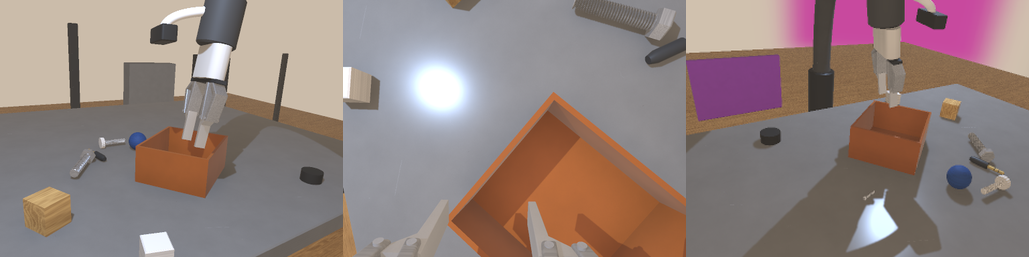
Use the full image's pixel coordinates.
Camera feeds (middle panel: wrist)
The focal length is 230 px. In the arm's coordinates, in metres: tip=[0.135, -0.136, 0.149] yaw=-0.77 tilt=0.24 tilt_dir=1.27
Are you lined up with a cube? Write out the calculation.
Cube: pixel (345, 84)
Going straight down, the gripper lands at: (502, 187)
Error right in the image: about -0.152 m
Error up in the image: about 0.096 m
Image right, in the arm's axes = (cos(yaw), sin(yaw)) = (cos(-0.77), sin(-0.77)) = (0.718, -0.696)
Image up, in the arm's axes = (-sin(yaw), cos(yaw)) = (0.696, 0.718)
Move = error right * image right + error up * image up = -0.152 * (0.718, -0.696) + 0.096 * (0.696, 0.718) = (-0.042, 0.175) m
New position = tip + move = (0.135, -0.136) + (-0.042, 0.175) = (0.093, 0.039) m
Length of the move = sqrt((-0.042)^2 + 0.175^2) = 0.180 m
Lined up (within 0.02 m)? 0.180 >= 0.02, so no
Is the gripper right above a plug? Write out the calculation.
Plug: pixel (676, 47)
Going straight down, the gripper lands at: (502, 187)
Error right in the image: about 0.157 m
Error up in the image: about 0.135 m
Image right, in the arm's axes = (cos(yaw), sin(yaw)) = (cos(-0.77), sin(-0.77)) = (0.718, -0.696)
Image up, in the arm's axes = (-sin(yaw), cos(yaw)) = (0.696, 0.718)
Move = error right * image right + error up * image up = 0.157 * (0.718, -0.696) + 0.135 * (0.696, 0.718) = (0.207, -0.012) m
New position = tip + move = (0.135, -0.136) + (0.207, -0.012) = (0.342, -0.148) m
Length of the move = sqrt(0.207^2 + (-0.012)^2) = 0.207 m
Lined up (within 0.02 m)? 0.207 >= 0.02, so no
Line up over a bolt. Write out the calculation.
Bolt: pixel (631, 16)
Going straight down, the gripper lands at: (502, 187)
Error right in the image: about 0.116 m
Error up in the image: about 0.164 m
Image right, in the arm's axes = (cos(yaw), sin(yaw)) = (cos(-0.77), sin(-0.77)) = (0.718, -0.696)
Image up, in the arm's axes = (-sin(yaw), cos(yaw)) = (0.696, 0.718)
Move = error right * image right + error up * image up = 0.116 * (0.718, -0.696) + 0.164 * (0.696, 0.718) = (0.197, 0.037) m
New position = tip + move = (0.135, -0.136) + (0.197, 0.037) = (0.332, -0.099) m
Length of the move = sqrt(0.197^2 + 0.037^2) = 0.200 m
Lined up before moving (within 0.02 m)? 0.200 >= 0.02, so no
